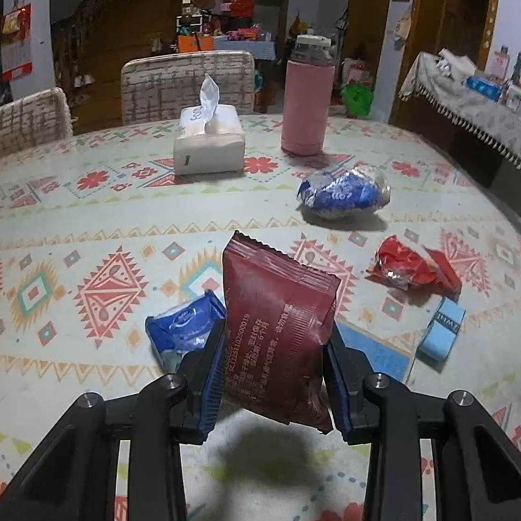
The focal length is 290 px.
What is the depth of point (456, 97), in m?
1.088
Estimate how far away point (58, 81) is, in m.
1.988
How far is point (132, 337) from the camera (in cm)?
19.5
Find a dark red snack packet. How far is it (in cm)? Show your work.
Pixel: (278, 329)
Endpoints: (225, 328), (331, 335)
Size in pixels = √((331 - 225)² + (335 - 328)²) = 106 px
Physical size ≈ 3.8 cm
Distance = focal length × physical size / size in pixels = 290 × 3.8 / 106 = 10.4 cm
